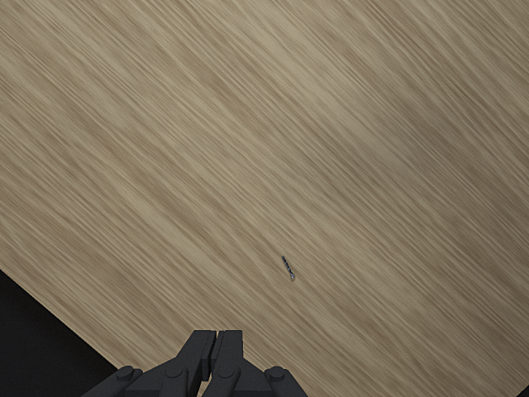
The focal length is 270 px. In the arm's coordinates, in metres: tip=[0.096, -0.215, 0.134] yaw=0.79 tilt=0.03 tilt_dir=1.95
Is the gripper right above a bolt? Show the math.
Bolt: at (288, 268)
Going straight down, the gripper lands at: (250, 236)
Gap right in the picture ≈ 0.042 m
Gap up in the picture ≈ -0.036 m
Picture right, in the arm's axes = (cos(yaw), sin(yaw)) = (cos(0.79), sin(0.79)) = (0.704, 0.710)
Picture up, in the arm's axes = (-sin(yaw), cos(yaw)) = (-0.710, 0.704)
Move = gap right × picture right + gap up × picture up = 0.042 × (0.704, 0.710) + (-0.036) × (-0.710, 0.704) = (0.055, 0.004) m
Target = tip + move = (0.096, -0.215) + (0.055, 0.004) = (0.151, -0.211) m
Length of the move = √(0.055² + 0.004²) = 0.055 m
Lined up (within 0.02 m)? 0.055 ≥ 0.02, so no
